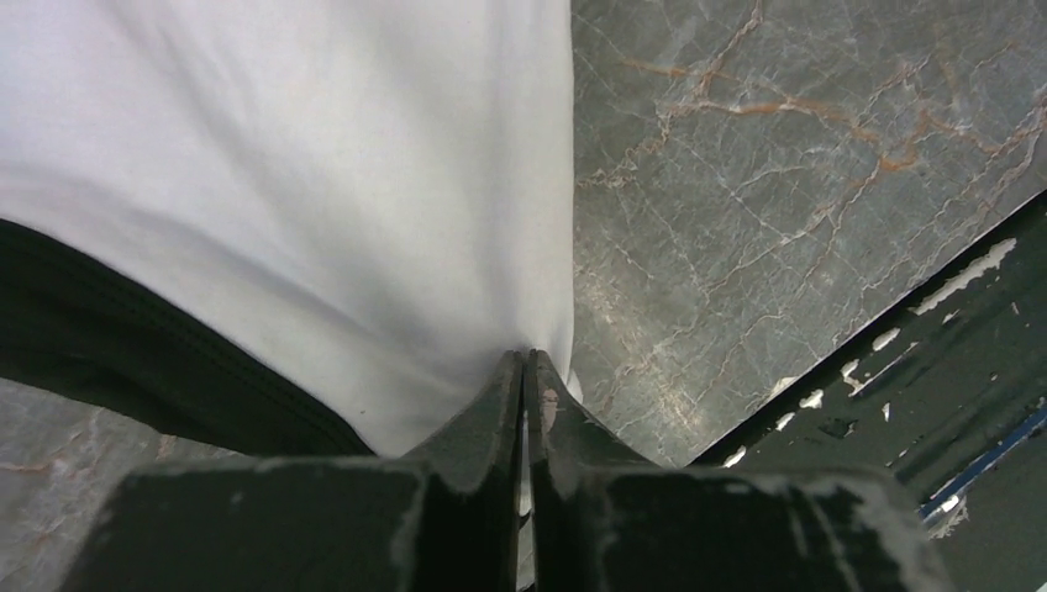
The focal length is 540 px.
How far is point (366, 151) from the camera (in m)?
0.145
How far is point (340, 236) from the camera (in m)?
0.144
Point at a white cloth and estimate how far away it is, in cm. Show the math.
Location: (295, 154)
Edge pixels: (31, 227), (571, 227)
Size in the image = 571 - 31 = 540 px
Physical size ≈ 14.0 cm
Depth = focal length * physical size / size in the image = 540 * 14.0 / 540 = 14.0 cm
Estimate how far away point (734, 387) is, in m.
0.173
